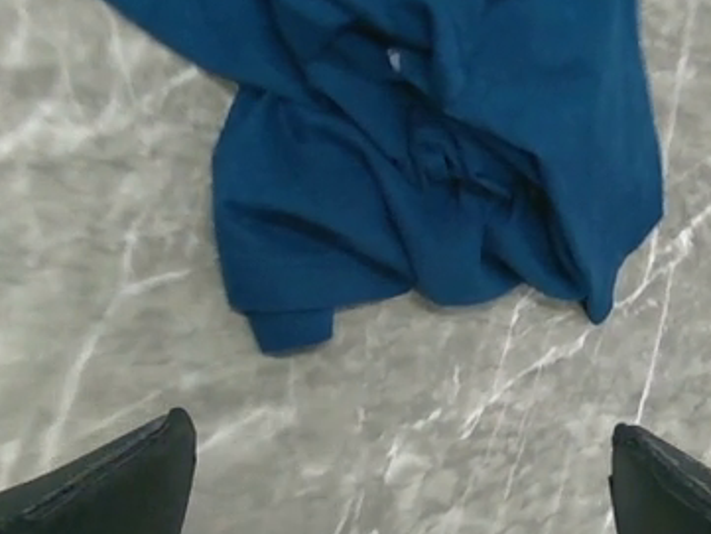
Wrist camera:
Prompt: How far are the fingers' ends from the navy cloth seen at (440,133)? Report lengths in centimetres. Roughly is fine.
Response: About 21 cm from the navy cloth seen at (440,133).

